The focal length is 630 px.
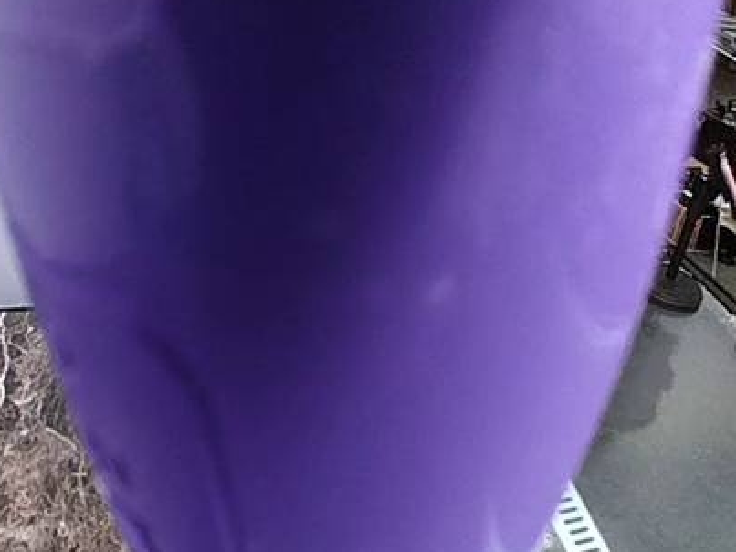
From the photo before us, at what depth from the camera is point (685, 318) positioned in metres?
0.774

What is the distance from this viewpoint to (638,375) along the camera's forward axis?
657mm

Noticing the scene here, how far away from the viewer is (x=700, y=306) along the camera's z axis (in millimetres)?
806

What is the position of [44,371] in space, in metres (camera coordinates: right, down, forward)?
(-0.317, 0.093, 0.555)

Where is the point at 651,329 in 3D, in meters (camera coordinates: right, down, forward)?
(0.361, 0.065, 0.742)

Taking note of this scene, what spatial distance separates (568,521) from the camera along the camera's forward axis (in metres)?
0.473

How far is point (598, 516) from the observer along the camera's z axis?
480 millimetres

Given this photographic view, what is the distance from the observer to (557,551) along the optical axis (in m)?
0.447

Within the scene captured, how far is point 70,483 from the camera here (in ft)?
1.471

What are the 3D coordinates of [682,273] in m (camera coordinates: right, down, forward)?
(0.463, -0.007, 0.848)

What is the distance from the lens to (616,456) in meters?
0.544

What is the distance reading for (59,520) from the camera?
0.415 meters
